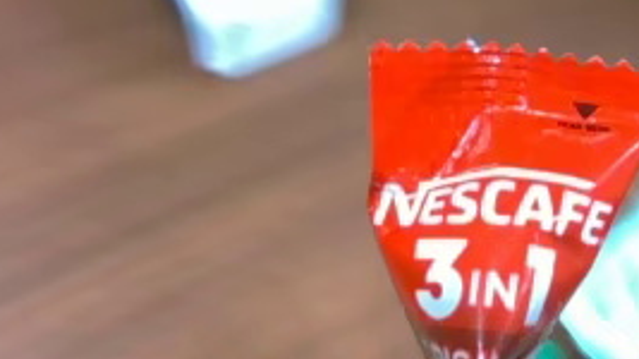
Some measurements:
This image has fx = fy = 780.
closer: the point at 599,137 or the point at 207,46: the point at 599,137
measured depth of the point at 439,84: 10 centimeters
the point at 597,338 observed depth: 42 centimeters
